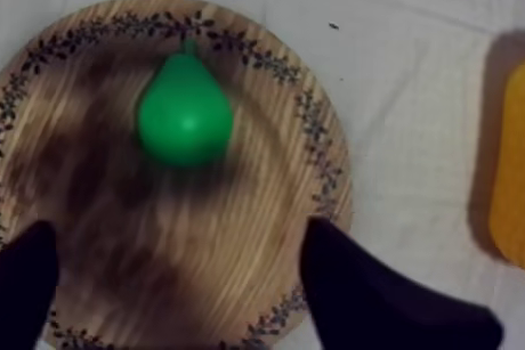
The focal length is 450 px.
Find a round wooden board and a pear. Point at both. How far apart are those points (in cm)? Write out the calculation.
Round wooden board: pixel (87, 206), depth: about 33.3 cm
Pear: pixel (184, 117), depth: about 27.4 cm
Gap across the image: about 10.1 cm
Depth gap = 33.3 - 27.4 = 5.9 cm
Total distance = sqrt(gap across the image^2 + depth gap^2) = sqrt(10.1^2 + 5.9^2) = 11.7 cm
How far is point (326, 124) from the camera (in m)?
0.33
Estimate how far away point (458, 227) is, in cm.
34.0
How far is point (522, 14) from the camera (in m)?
0.34
